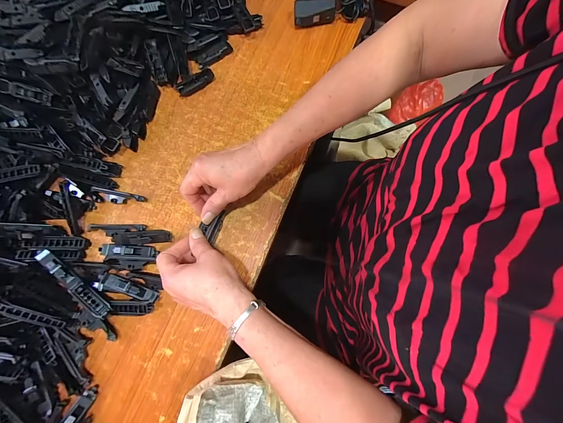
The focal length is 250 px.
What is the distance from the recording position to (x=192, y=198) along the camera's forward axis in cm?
33.5

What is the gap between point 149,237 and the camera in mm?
358

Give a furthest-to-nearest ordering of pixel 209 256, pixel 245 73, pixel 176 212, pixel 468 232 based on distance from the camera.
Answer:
pixel 245 73 > pixel 176 212 > pixel 209 256 > pixel 468 232

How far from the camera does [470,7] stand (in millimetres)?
212

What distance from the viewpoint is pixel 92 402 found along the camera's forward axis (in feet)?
1.06

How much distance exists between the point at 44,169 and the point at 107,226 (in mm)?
128

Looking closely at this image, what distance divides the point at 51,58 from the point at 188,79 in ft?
0.62

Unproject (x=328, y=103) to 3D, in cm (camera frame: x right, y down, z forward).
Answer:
(5.5, -12.6, 29.3)

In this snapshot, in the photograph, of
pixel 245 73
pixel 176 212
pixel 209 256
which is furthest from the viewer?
pixel 245 73

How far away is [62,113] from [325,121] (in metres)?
0.39

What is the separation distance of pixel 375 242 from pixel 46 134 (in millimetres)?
473

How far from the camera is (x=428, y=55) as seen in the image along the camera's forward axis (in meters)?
0.27

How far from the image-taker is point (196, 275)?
0.921ft

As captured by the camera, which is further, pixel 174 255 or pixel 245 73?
pixel 245 73

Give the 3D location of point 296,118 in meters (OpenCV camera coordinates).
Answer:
(0.018, -0.109, 0.295)

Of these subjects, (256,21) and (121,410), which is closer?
(121,410)

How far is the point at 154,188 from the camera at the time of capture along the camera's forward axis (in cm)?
39.1

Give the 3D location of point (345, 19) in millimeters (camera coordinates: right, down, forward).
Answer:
(113, -335, 440)

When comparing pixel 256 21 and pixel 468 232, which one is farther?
pixel 256 21

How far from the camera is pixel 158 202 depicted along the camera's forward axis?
15.22 inches

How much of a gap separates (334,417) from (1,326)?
1.321ft

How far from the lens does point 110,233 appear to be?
368 millimetres

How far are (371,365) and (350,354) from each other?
12.0cm
